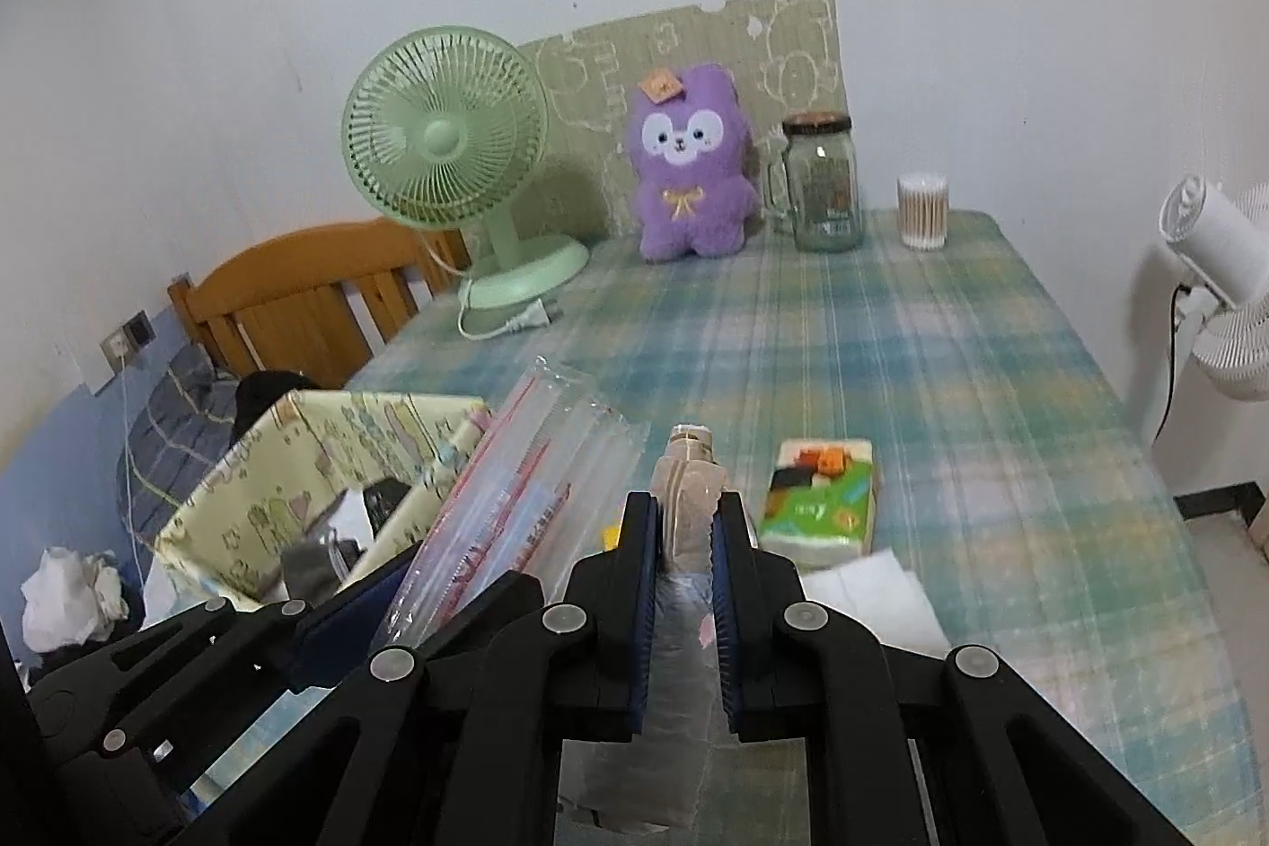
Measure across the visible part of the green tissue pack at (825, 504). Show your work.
Real span ≈ 5.7 cm
Edge pixels: (764, 504), (876, 504)
Apparent span = 876 - 764 = 112 px
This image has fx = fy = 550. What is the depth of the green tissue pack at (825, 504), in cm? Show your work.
Distance = focal length × real span / apparent span = 550 × 5.7 / 112 = 28.0 cm
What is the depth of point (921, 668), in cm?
6.9
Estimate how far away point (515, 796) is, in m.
0.04
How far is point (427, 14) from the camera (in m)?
0.57
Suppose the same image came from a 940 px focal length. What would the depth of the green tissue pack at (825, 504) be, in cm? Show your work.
Distance = focal length × real span / apparent span = 940 × 5.7 / 112 = 47.8 cm
